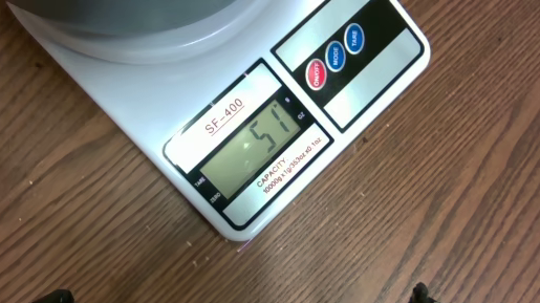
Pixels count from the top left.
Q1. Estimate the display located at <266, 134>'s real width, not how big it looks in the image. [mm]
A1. roughly 20 mm

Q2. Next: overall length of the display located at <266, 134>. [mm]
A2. roughly 51 mm

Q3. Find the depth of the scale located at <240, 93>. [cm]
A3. roughly 16 cm

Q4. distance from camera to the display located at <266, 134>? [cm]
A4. roughly 17 cm

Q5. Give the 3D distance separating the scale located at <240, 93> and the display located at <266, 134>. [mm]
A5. roughly 23 mm

